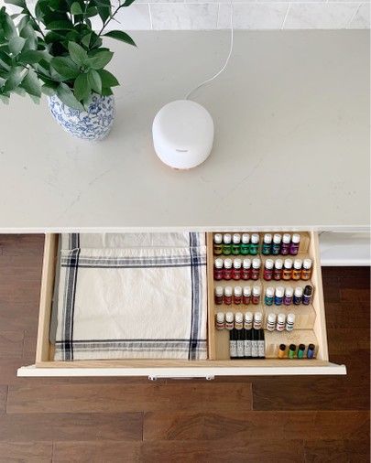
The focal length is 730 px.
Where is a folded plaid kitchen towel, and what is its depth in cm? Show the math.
Pixel: (132, 303)
Opposite edges: (59, 310), (205, 296)
Size in the image = √((205 - 59)² + (310 - 296)²) = 147 px
Actual size ≈ 39.5 cm
Depth = focal length × actual size / size in the image = 730 × 39.5 / 147 = 196.2 cm
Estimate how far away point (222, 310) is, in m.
1.97
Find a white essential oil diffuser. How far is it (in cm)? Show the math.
Pixel: (182, 134)
Opposite edges: (182, 100), (182, 168)
Size in the image = 168 - 100 = 68 px
Actual size ≈ 15.7 cm
Depth = focal length × actual size / size in the image = 730 × 15.7 / 68 = 168.5 cm
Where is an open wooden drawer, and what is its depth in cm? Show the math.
Pixel: (215, 339)
Opposite edges: (39, 339), (325, 336)
Size in the image = √((325 - 39)² + (339 - 336)²) = 286 px
Actual size ≈ 71.2 cm
Depth = focal length × actual size / size in the image = 730 × 71.2 / 286 = 181.7 cm
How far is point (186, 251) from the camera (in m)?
1.98
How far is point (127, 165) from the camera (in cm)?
175.7
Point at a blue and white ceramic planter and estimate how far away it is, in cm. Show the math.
Pixel: (86, 118)
Opposite edges: (50, 112), (113, 119)
Size in the image = √((113 - 50)² + (119 - 112)²) = 63 px
Actual size ≈ 14.3 cm
Depth = focal length × actual size / size in the image = 730 × 14.3 / 63 = 165.7 cm
